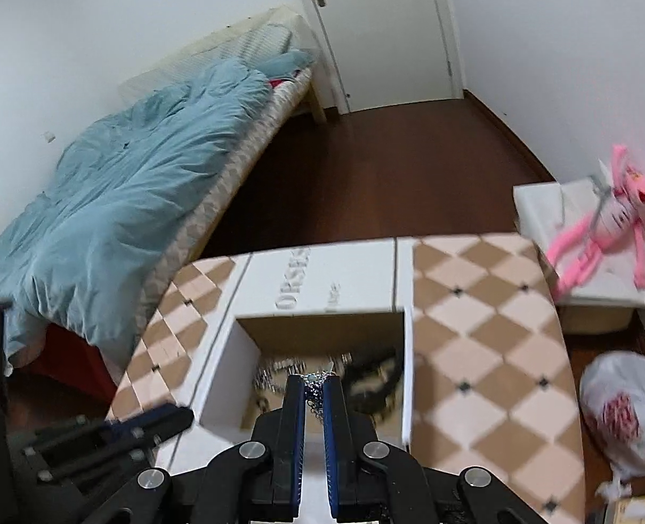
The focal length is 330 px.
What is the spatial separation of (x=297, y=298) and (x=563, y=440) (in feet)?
1.134

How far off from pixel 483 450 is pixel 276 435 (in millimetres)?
237

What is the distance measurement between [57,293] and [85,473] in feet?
1.490

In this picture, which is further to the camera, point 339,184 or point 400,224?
point 339,184

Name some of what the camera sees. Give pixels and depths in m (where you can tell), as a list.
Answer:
- teal duvet [129,205]: 0.538 m
- table [475,312]: 0.329 m
- white plastic bag [635,419]
- box [230,371]: 0.302 m
- silver chain [314,400]
- pink plush toy [614,226]

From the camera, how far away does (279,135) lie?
224.8cm

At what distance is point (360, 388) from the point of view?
0.984ft

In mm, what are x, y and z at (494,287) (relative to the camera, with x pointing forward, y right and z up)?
(345, 200, -25)

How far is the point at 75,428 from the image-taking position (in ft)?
0.461

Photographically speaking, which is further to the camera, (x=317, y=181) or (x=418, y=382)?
(x=317, y=181)

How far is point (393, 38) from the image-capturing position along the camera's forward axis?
179.7 cm

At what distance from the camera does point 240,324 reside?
0.329 metres

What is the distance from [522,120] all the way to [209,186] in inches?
53.29

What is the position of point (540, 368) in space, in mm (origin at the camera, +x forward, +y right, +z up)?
(258, 214, -97)

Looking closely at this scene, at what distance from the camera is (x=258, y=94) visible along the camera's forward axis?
1.152 metres

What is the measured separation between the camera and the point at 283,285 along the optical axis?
1.441 feet

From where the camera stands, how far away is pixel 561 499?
0.535 ft

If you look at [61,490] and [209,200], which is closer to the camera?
[61,490]
